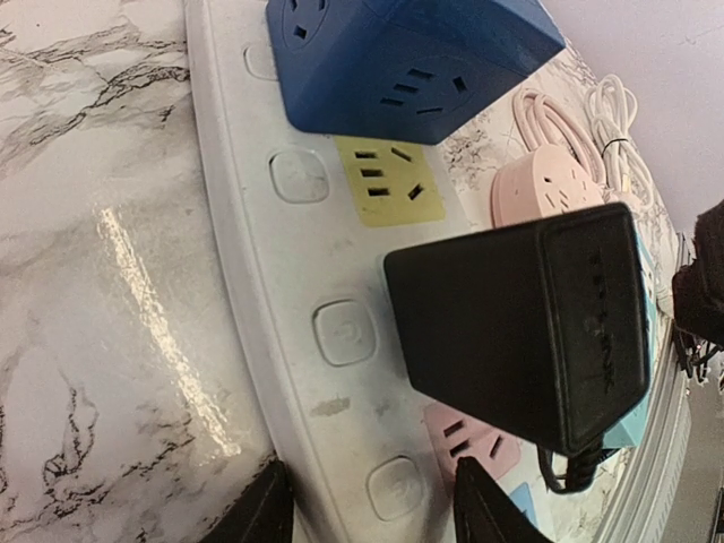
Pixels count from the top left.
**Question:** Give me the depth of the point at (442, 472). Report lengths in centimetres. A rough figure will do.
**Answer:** That's 9 centimetres.

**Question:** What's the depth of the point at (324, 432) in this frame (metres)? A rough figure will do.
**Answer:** Roughly 0.08 metres from the viewpoint.

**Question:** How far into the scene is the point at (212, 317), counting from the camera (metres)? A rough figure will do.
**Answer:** 0.10 metres from the camera.

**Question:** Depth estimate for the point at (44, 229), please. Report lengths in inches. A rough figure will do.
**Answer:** The depth is 3 inches.

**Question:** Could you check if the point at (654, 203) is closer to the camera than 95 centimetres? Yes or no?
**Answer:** Yes

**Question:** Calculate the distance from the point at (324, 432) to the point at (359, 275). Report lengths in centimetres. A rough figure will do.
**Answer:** Straight line: 4 centimetres.

